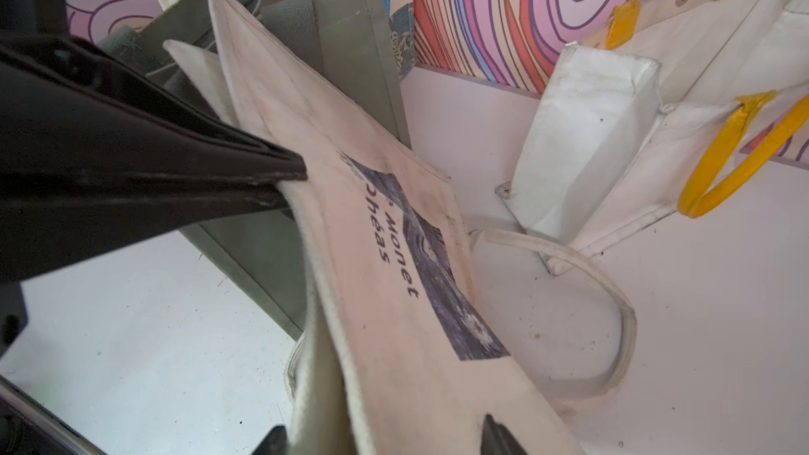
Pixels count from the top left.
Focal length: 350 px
the yellow handle located at (696,201) separation from fingertips - 18 inches
the cream strap located at (486,235) forward distance from tips along the gripper's axis - 15 inches
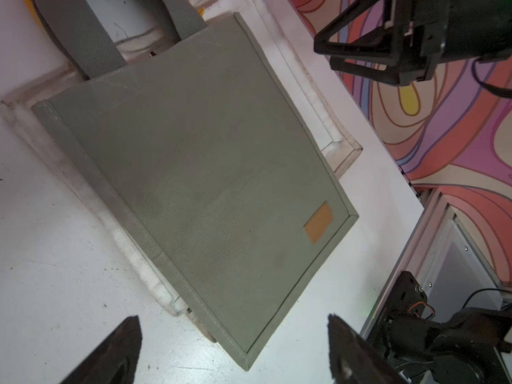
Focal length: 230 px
the grey cloth located at (185,136) separation from fingertips - 8 inches
